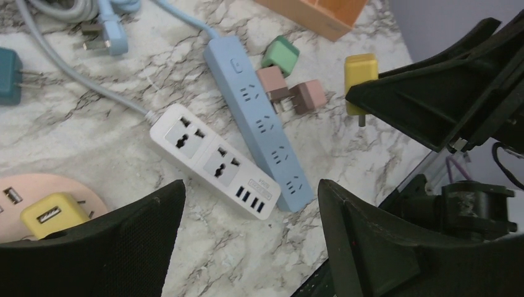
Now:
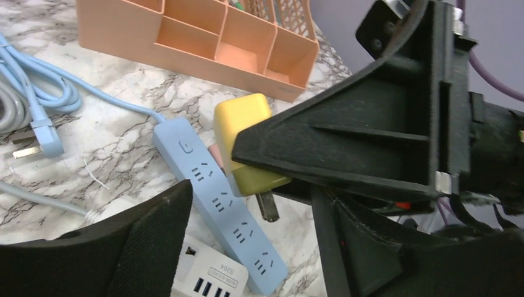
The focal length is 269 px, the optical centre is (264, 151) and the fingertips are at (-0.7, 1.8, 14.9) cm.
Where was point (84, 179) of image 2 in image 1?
[142, 81]
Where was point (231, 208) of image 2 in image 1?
[271, 132]
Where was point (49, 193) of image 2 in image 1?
[113, 89]
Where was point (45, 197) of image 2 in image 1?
[110, 91]
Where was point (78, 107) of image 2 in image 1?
[137, 8]
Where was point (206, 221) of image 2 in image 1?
[246, 141]
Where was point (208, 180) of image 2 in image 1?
[254, 102]
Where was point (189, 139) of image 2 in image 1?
[240, 59]
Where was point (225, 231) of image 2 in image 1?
[265, 151]
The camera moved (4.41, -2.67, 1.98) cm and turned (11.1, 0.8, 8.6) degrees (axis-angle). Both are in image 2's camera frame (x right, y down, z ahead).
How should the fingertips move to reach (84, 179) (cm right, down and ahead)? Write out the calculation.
In image 1: (142, 81)
Lens distortion: small
Corrected for the turn = (142, 81) rotated by (-11.1, -0.8, -8.6) degrees = (135, 153)
Shift in x = 135 - 84 = 51 px
Pixels from centre = 135 - 264 = -129 px
Depth = (focal length * move right - pixels from centre * move ahead) / shift = (269 * 4.41 - (-129) * 1.98) / 51 = (1186.29 - (-255.42)) / 51 = 1441.71 / 51 = 28.3 cm
Right of the camera ≈ -19.2 cm
Down from the camera ≈ 2.9 cm
Offset = (right, down, depth) - fingertips = (-19.2, 2.9, 28.3) - (-0.7, 1.8, 14.9) = (-18.5, 1.1, 13.4) cm
Between the fingers? no
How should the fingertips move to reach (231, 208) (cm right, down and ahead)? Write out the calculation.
In image 1: (271, 132)
Lens distortion: small
Corrected for the turn = (271, 132) rotated by (-11.1, -0.8, -8.6) degrees = (268, 184)
Shift in x = 268 - 231 = 37 px
Pixels from centre = 268 - 264 = 4 px
Depth = (focal length * move right - pixels from centre * move ahead) / shift = (269 * 4.41 - 4 * 1.98) / 37 = (1186.29 - 7.92) / 37 = 1178.37 / 37 = 31.8 cm
Right of the camera = (x - centre x) * depth / focal length = (231 - 264) * 31.8 / 269 = -3.9 cm
Down from the camera = (y - centre y) * depth / focal length = (208 - 151) * 31.8 / 269 = 6.7 cm
Offset = (right, down, depth) - fingertips = (-3.9, 6.7, 31.8) - (-0.7, 1.8, 14.9) = (-3.2, 4.9, 16.9) cm
Between the fingers? no
